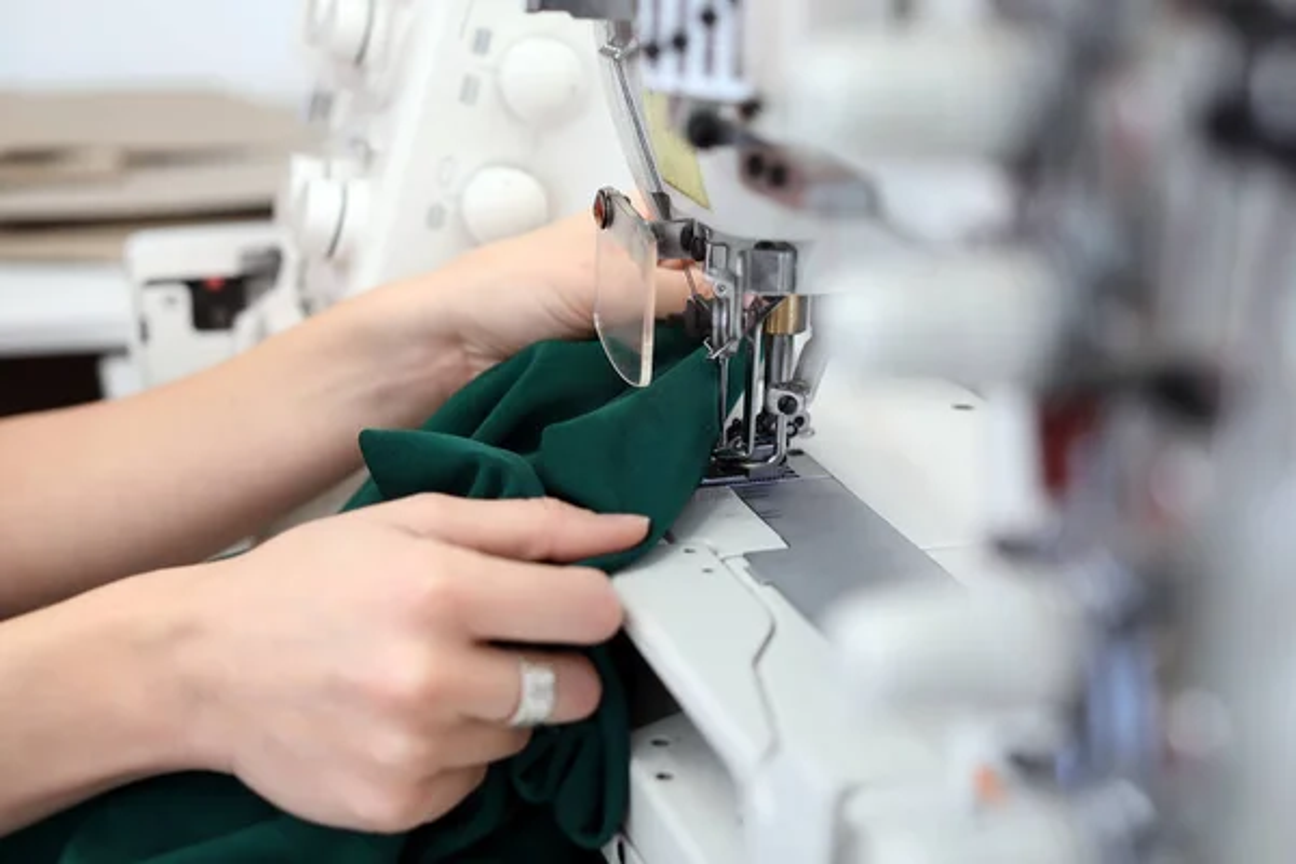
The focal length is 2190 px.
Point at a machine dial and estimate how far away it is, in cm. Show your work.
Position in the image: (504, 204)
Edge pixels: (463, 210), (547, 197)
Apparent size = √((547 − 463)² + (210 − 197)²) = 85 px
True size ≈ 2.8 cm
Distance from the camera = focal length × true size ÷ apparent size = 2190 × 2.8 ÷ 85 = 72.1 cm
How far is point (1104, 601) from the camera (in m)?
0.40
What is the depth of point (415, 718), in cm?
51.0
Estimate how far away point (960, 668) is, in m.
0.40
